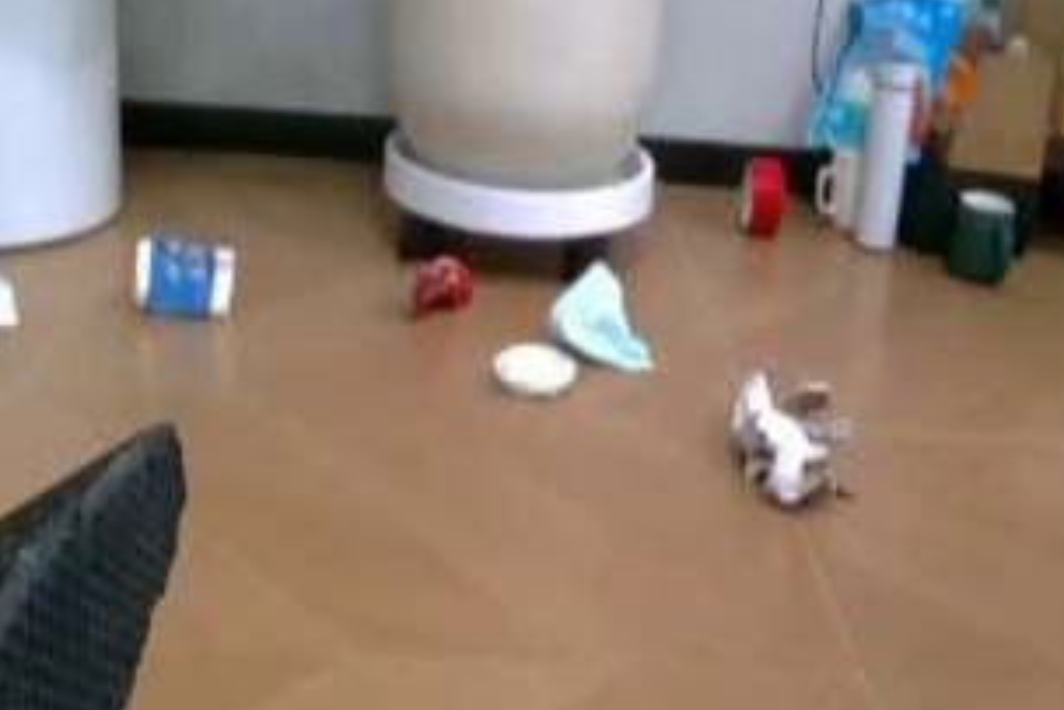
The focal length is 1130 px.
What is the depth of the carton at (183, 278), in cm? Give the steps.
Actual size ≈ 11.5 cm
Edge pixels: (134, 278), (232, 278)
Size in pixels = 232 − 134 = 98 px
Depth = focal length × actual size ÷ size in pixels = 1130 × 11.5 ÷ 98 = 132.6 cm
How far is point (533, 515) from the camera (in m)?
1.047
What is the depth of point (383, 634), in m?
0.883
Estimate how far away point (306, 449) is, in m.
1.117
